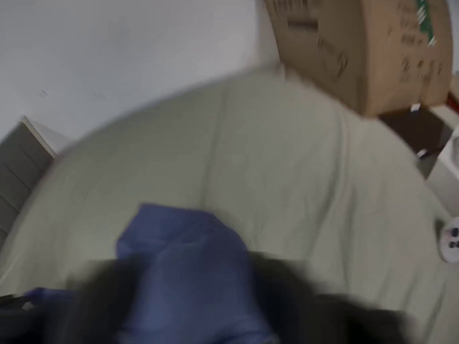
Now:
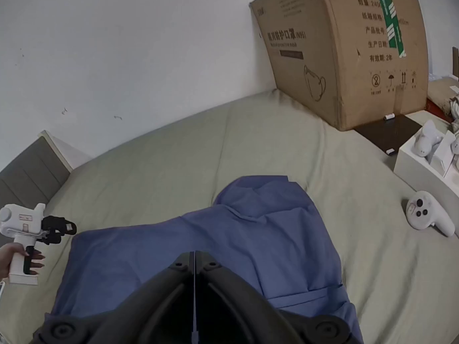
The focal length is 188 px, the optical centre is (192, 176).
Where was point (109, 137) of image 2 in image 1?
[91, 118]
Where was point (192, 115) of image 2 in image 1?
[183, 91]
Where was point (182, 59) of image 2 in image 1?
[171, 27]
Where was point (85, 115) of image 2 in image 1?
[65, 96]
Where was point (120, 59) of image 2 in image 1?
[100, 30]
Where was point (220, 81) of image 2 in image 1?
[216, 53]
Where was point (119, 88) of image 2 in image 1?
[100, 64]
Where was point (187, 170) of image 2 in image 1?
[173, 162]
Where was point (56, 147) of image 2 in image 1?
[36, 132]
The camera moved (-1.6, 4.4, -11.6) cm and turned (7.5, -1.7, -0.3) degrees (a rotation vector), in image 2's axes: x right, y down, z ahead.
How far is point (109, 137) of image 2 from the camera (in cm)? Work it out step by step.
In image 1: (91, 118)
Lens distortion: too large to triangulate
Depth ≈ 114.2 cm
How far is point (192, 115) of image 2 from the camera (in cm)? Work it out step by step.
In image 1: (183, 91)
Lens distortion: too large to triangulate
Depth ≈ 102.7 cm
